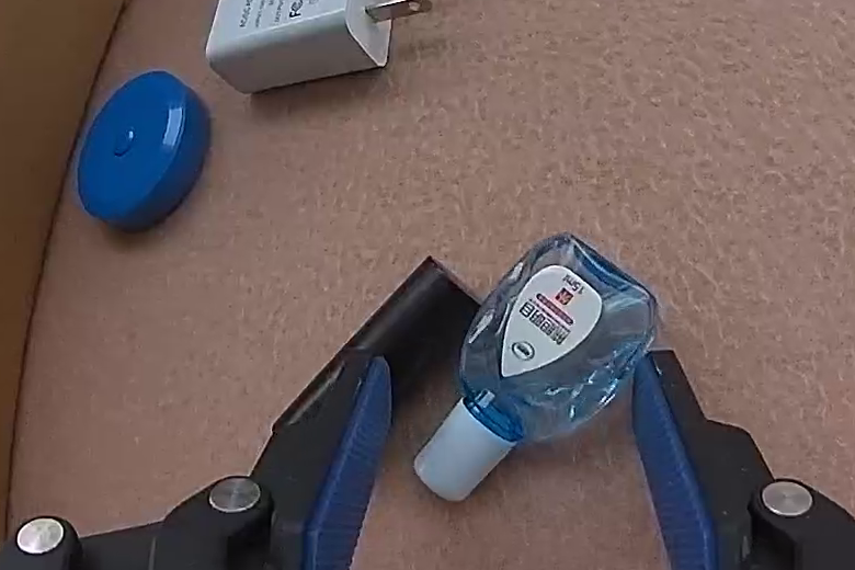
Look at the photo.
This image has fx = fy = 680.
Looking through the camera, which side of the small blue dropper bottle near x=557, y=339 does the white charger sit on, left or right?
left

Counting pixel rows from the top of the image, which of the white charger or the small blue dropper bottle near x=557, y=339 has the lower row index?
the white charger

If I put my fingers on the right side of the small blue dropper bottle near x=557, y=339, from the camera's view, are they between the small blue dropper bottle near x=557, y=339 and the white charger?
no

